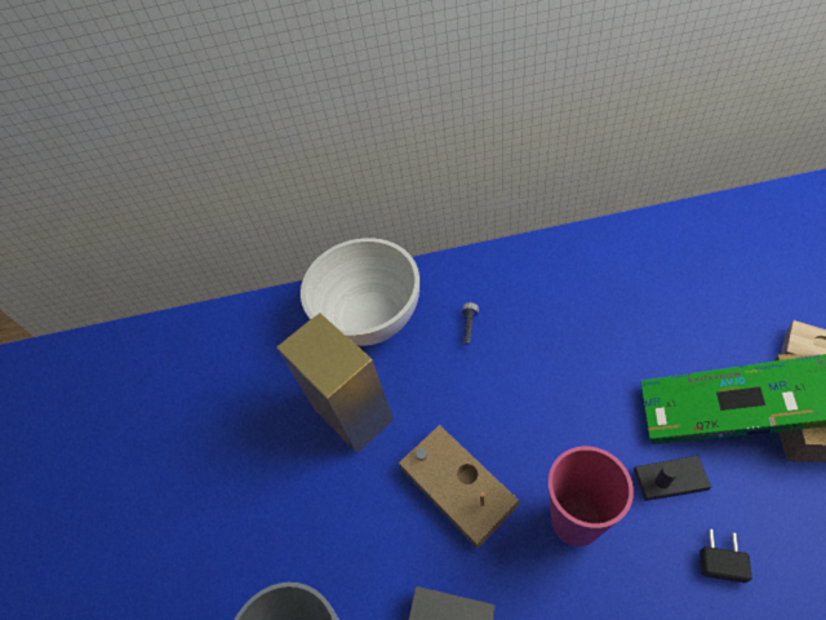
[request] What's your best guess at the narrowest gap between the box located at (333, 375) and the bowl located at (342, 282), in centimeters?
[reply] 1.6
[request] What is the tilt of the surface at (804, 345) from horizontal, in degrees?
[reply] 0
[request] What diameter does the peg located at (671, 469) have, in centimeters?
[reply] 1.4
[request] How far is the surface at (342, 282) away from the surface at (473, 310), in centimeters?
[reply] 16.3
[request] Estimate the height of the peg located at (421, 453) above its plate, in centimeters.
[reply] 0.6
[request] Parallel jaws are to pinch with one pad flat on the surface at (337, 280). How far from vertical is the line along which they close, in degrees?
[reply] 62
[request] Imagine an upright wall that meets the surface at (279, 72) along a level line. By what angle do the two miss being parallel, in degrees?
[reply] 0
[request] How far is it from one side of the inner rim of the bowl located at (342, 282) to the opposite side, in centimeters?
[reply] 12.4
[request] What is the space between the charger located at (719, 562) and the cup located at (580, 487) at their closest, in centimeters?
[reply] 8.2
